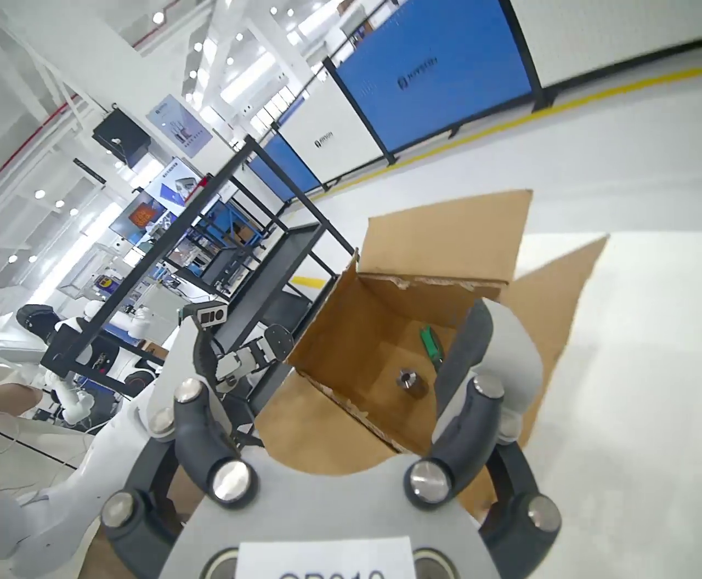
What's the depth to pixel <284, 343>? No need to be exact. Say it as you would aloud.
Forty-two centimetres.
distance from camera to pixel <582, 91>? No need to be exact. Say it as you would aloud.
One hundred fifty-six centimetres.
What's the depth to pixel <124, 137>? No need to be exact. Say it as you would aloud.
Two hundred ninety-six centimetres.
What's the camera's distance to pixel <368, 412>? No need to be exact. Say it as you would aloud.
Fifty-two centimetres.
depth of pixel <349, 153> relative to pixel <612, 163>, how much more
No need to be exact. Say it as you would aloud.
One hundred ninety-one centimetres.
